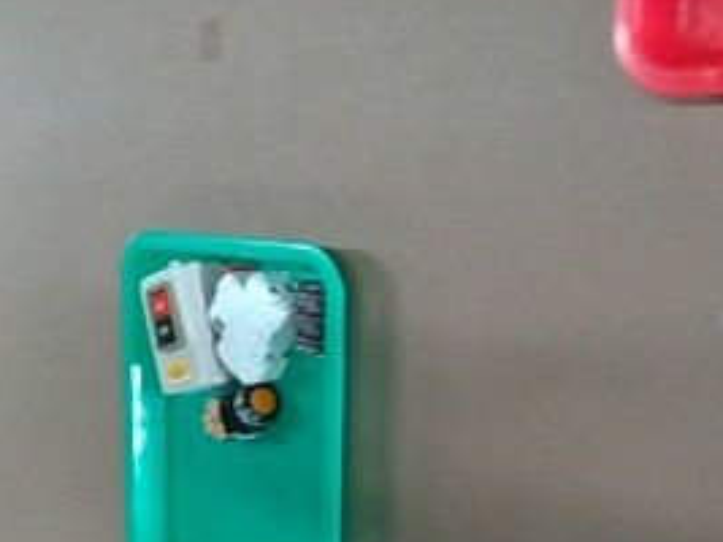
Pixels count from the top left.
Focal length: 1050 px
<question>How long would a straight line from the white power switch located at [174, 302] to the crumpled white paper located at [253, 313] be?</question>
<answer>8 centimetres</answer>
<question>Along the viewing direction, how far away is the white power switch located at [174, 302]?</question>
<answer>83 centimetres</answer>
